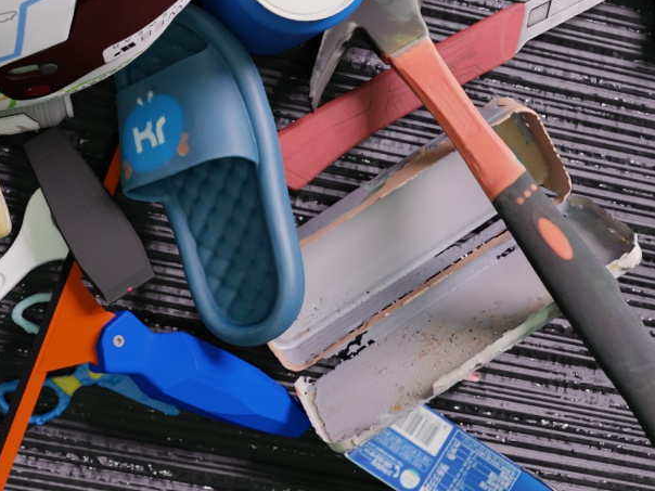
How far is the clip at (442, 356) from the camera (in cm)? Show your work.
Opposite edges: (407, 358), (490, 357)
Real span ≈ 5.4 cm
Span in pixels = √((490 - 407)² + (358 - 357)²) = 83 px
Focal length ≈ 1000 px
Depth = focal length × real span / span in pixels = 1000 × 5.4 / 83 = 65.1 cm
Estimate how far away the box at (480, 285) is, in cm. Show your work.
Opposite edges: (310, 423), (621, 221)
Real span ≈ 22.2 cm
Span in pixels = √((621 - 310)² + (423 - 221)²) = 371 px
Depth = focal length × real span / span in pixels = 1000 × 22.2 / 371 = 59.8 cm
